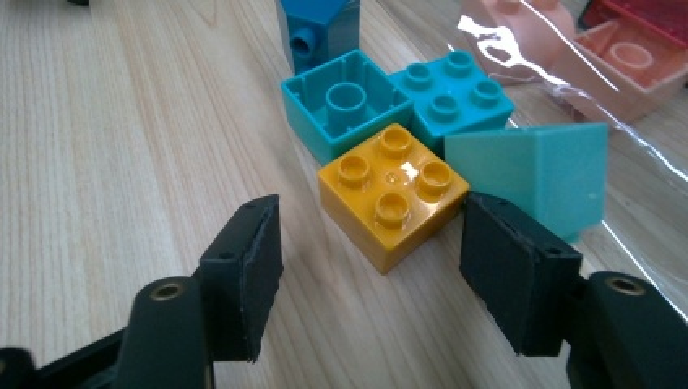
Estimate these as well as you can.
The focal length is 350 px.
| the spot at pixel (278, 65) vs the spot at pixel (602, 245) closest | the spot at pixel (602, 245) |
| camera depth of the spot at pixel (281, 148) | 13.1 centimeters |
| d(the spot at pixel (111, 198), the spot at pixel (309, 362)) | 8.7 centimeters |
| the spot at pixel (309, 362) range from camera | 9.4 centimeters |
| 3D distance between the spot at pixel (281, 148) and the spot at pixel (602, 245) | 11.1 centimeters |
